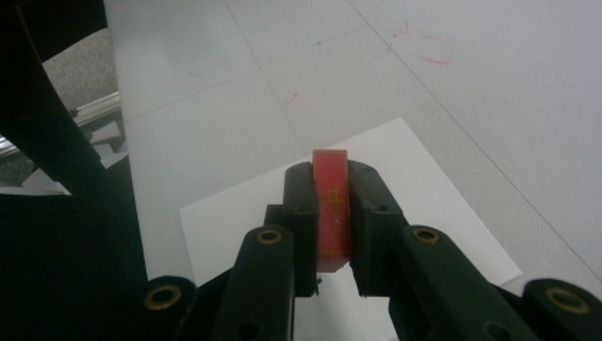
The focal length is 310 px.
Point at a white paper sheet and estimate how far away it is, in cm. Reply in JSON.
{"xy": [335, 316], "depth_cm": 14.5}
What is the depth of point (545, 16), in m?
0.223
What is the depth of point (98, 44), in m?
1.264
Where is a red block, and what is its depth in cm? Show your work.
Location: (331, 172)
Edge pixels: (329, 151), (334, 270)
Size in the image = sqrt((334 - 329)^2 + (270 - 151)^2) = 119 px
Physical size: about 3.9 cm
Depth = focal length * physical size / size in the image = 310 * 3.9 / 119 = 10.2 cm
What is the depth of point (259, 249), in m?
0.066
